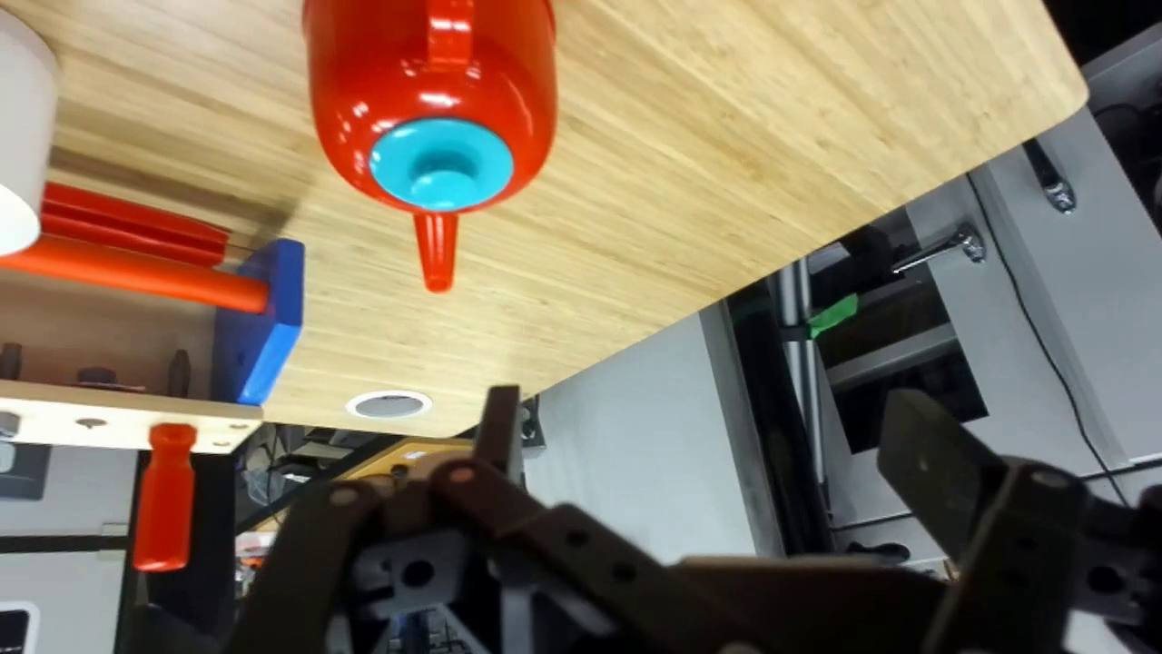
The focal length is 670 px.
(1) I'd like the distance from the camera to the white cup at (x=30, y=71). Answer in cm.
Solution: Approx. 27.7 cm.
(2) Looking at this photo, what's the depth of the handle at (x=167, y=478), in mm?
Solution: Approx. 382 mm.
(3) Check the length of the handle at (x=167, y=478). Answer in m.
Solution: Approx. 0.082 m.
